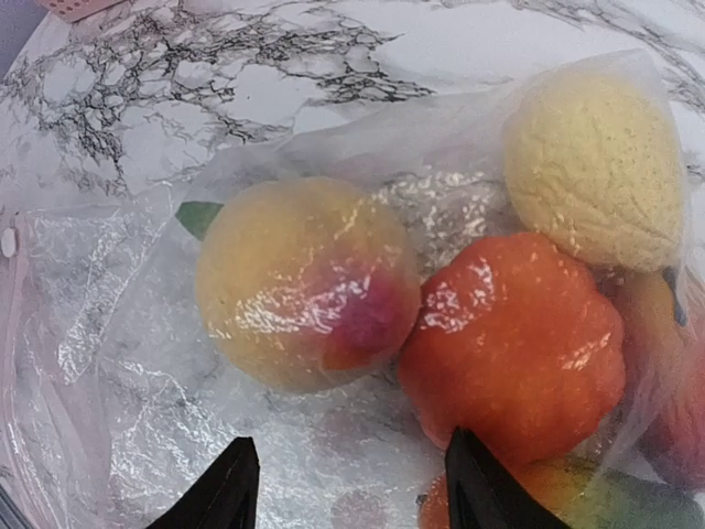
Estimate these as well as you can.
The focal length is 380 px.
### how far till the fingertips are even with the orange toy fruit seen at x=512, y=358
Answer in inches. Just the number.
0.6

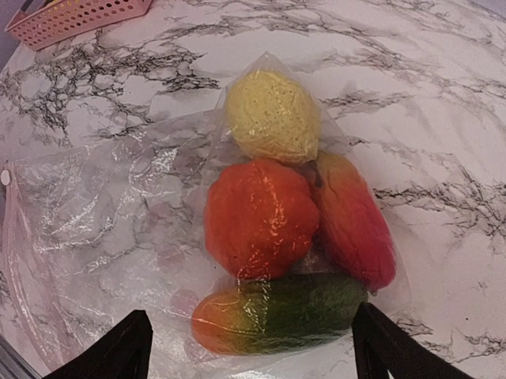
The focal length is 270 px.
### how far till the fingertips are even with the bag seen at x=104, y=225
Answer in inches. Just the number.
5.5

